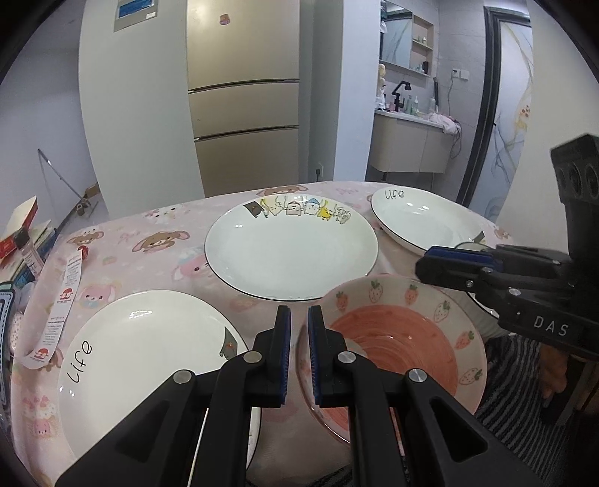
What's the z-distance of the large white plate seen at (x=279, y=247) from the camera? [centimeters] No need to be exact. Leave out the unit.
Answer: 29
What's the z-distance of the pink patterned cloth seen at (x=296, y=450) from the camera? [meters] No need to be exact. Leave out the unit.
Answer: 0.12
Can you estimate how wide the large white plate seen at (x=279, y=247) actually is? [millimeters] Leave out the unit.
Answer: 197
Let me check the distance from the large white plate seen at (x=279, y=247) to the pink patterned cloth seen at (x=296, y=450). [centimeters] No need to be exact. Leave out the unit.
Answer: 23
